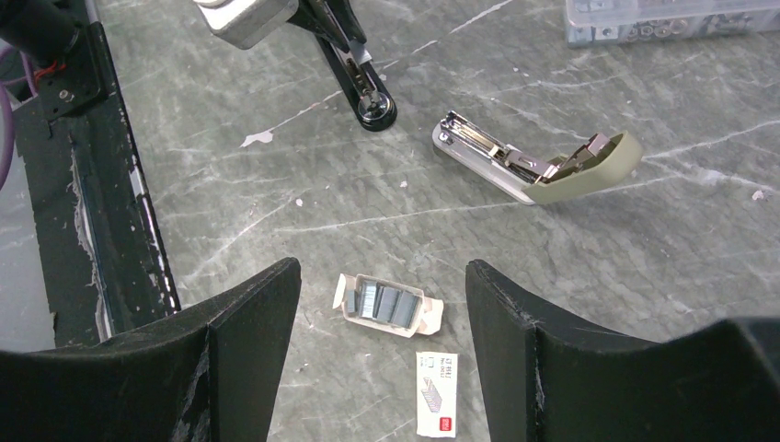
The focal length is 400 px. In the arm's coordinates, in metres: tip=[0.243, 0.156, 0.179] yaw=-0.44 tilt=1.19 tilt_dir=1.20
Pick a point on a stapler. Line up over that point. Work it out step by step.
Stapler: pixel (578, 174)
Where the gripper would land: (428, 309)
Gap right in the image ≈ 0.096 m
Gap up in the image ≈ 0.066 m
Image right, in the arm's axes = (cos(yaw), sin(yaw)) = (cos(-0.44), sin(-0.44)) = (0.905, -0.426)
Image up, in the arm's axes = (-sin(yaw), cos(yaw)) = (0.426, 0.905)
Move = gap right * image right + gap up * image up = 0.096 * (0.905, -0.426) + 0.066 * (0.426, 0.905) = (0.115, 0.019) m
New position = tip + move = (0.243, 0.156) + (0.115, 0.019) = (0.358, 0.175) m
Distance to move = sqrt(0.115^2 + 0.019^2) = 0.117 m
Lined up to begin with (within 0.02 m)? 0.117 >= 0.02, so no
